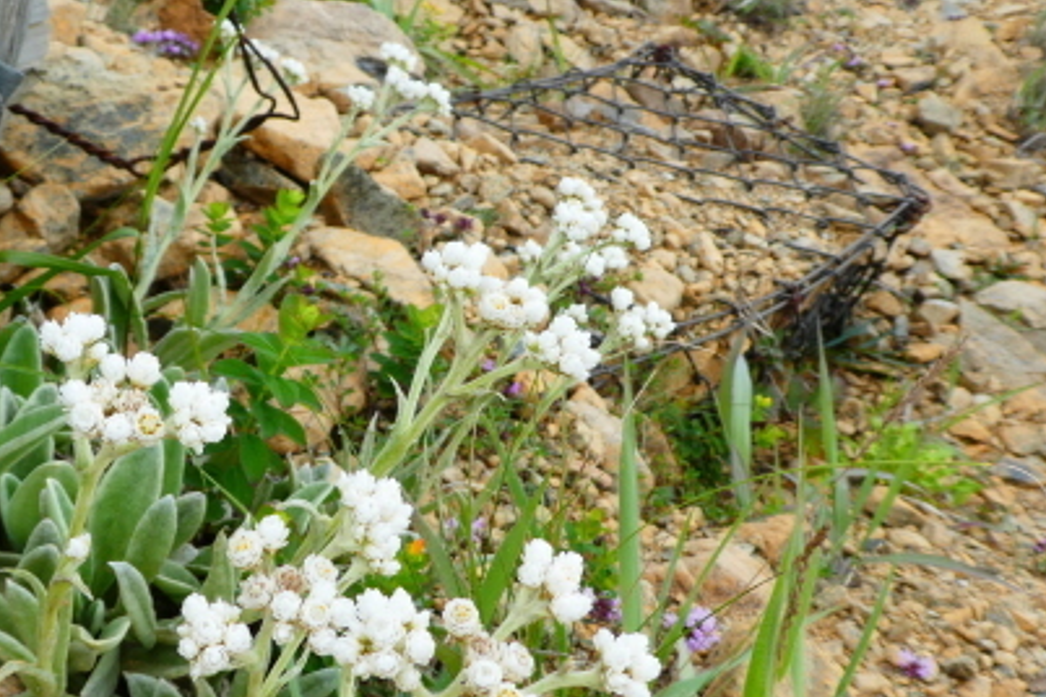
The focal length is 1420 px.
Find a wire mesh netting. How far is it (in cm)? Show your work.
Position in the image: (716, 191)
Opposite edges: (456, 97), (872, 279)
Size in the image = sqrt((872 - 456)^2 + (279 - 97)^2) = 454 px
Actual size: about 45.9 cm
Depth = focal length * actual size / size in the image = 1420 * 45.9 / 454 = 143.6 cm
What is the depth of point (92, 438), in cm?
60.2
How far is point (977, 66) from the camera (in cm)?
190.4
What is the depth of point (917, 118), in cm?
179.0
